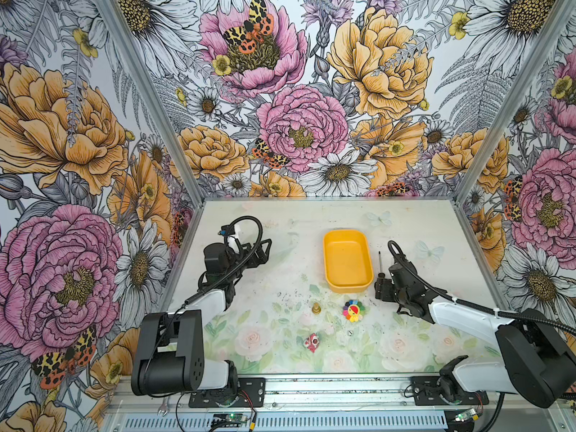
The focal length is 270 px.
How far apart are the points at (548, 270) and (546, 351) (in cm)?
45.6
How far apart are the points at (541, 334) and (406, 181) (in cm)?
85.1
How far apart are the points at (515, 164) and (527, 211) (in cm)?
17.2
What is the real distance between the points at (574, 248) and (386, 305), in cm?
53.0
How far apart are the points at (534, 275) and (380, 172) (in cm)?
64.5
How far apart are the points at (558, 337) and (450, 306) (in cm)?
17.9
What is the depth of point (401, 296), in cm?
75.0
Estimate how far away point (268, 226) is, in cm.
114.2
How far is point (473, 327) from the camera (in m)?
0.54
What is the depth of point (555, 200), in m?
0.78
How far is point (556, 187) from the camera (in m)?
0.78
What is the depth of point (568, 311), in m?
0.74
